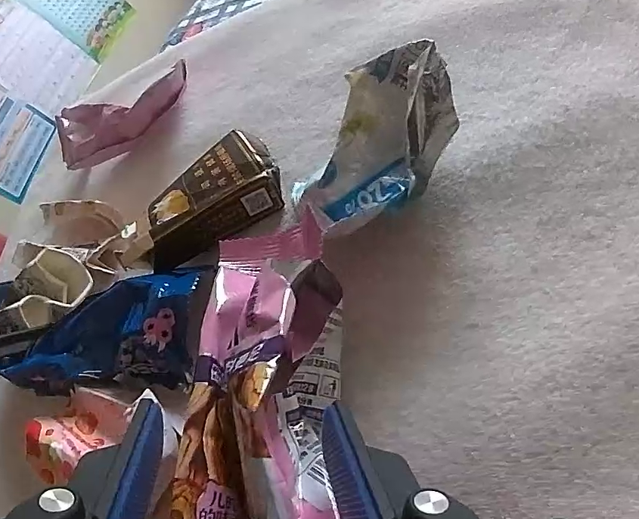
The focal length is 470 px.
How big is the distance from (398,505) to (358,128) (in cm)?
13.7

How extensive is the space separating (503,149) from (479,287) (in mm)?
62

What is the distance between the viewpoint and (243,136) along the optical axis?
0.766 ft

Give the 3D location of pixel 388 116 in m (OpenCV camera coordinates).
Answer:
(0.028, -0.056, 0.175)

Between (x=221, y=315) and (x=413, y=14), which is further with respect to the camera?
(x=413, y=14)

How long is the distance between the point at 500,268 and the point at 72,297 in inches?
8.63

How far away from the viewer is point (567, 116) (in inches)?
6.77

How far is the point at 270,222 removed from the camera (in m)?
0.222

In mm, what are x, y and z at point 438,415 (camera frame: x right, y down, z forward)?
(41, 51, 146)

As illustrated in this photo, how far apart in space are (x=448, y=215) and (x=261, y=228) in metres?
0.090

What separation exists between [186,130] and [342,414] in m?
0.251

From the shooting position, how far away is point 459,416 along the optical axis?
14.3 centimetres

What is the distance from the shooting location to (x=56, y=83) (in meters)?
1.663

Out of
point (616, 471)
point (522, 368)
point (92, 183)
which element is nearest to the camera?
point (616, 471)

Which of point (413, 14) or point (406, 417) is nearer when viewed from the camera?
point (406, 417)

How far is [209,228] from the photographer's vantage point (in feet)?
0.716

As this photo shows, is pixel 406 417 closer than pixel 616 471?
No

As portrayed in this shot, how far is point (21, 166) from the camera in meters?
1.560

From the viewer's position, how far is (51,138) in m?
1.666

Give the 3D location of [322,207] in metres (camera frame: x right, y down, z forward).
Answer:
(0.001, -0.020, 0.176)

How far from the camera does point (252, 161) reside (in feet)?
0.726

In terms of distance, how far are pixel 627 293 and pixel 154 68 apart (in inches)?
15.53

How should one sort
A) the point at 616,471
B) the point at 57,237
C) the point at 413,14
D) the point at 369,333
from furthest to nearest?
1. the point at 57,237
2. the point at 413,14
3. the point at 369,333
4. the point at 616,471
